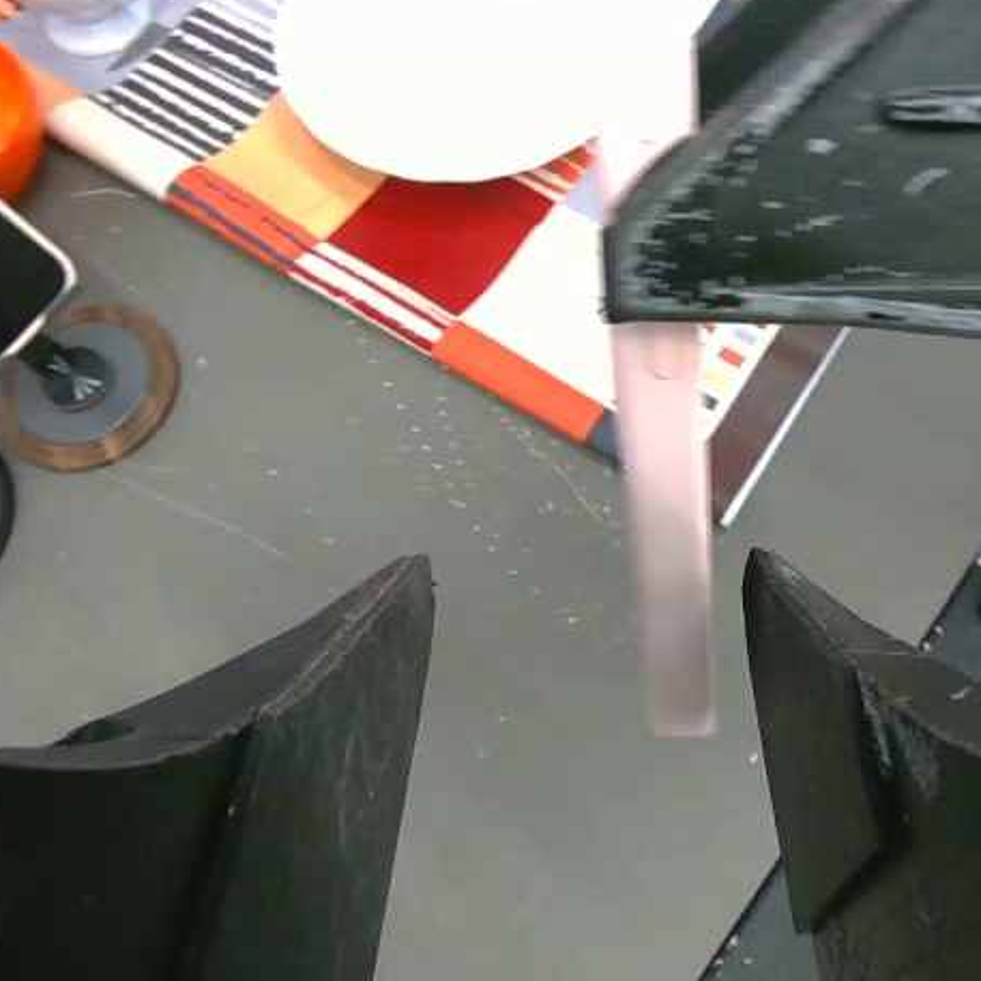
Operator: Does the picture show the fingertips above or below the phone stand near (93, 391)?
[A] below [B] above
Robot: [A] below
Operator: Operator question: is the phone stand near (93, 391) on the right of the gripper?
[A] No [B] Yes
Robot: [A] No
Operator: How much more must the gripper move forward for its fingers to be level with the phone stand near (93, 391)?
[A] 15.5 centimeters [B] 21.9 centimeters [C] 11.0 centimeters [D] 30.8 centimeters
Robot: [B] 21.9 centimeters
